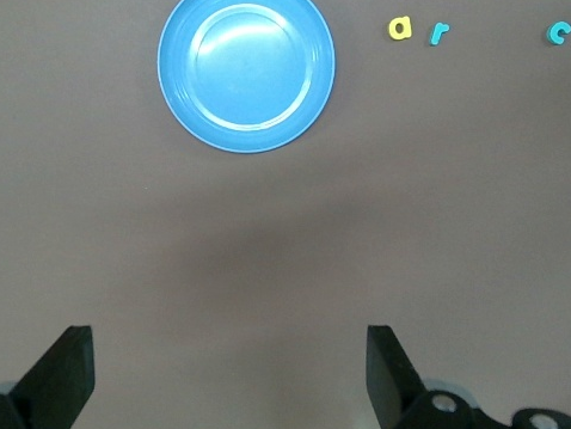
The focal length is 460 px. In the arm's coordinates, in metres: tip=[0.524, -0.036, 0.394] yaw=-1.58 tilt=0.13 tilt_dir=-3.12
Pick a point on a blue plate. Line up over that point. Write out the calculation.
Blue plate: pixel (245, 47)
Where the gripper would land: (250, 143)
Error right in the image ~ -0.003 m
Error up in the image ~ 0.109 m
Image right, in the arm's axes = (cos(yaw), sin(yaw)) = (cos(-1.58), sin(-1.58)) = (-0.009, -1.000)
Image up, in the arm's axes = (-sin(yaw), cos(yaw)) = (1.000, -0.009)
Move = error right * image right + error up * image up = -0.003 * (-0.009, -1.000) + 0.109 * (1.000, -0.009) = (0.109, 0.002) m
Goal = tip + move = (0.524, -0.036) + (0.109, 0.002) = (0.633, -0.034) m
Length of the move = sqrt(0.109**2 + 0.002**2) = 0.109 m
Lined up already (within 0.02 m)? 0.109 >= 0.02, so no
